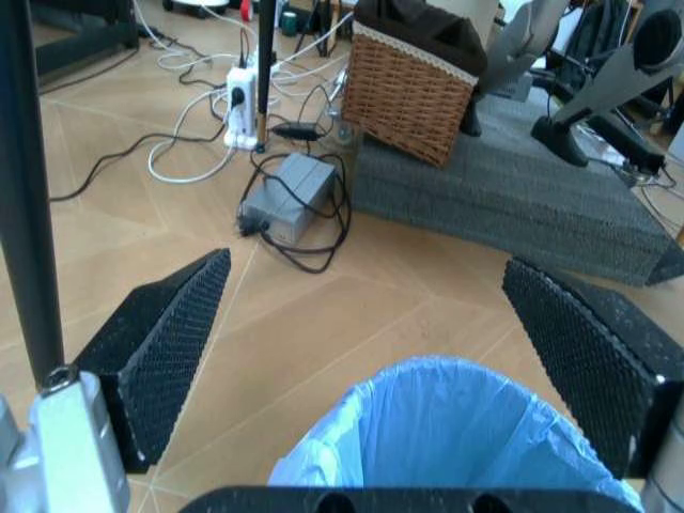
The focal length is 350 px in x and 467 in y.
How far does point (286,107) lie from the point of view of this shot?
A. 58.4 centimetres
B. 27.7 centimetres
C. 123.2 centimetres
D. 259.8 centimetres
C.
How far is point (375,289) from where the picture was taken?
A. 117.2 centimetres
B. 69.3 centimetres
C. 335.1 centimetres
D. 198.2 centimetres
B.
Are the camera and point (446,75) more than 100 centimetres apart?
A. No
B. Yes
A.
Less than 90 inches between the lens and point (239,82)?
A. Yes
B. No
A.
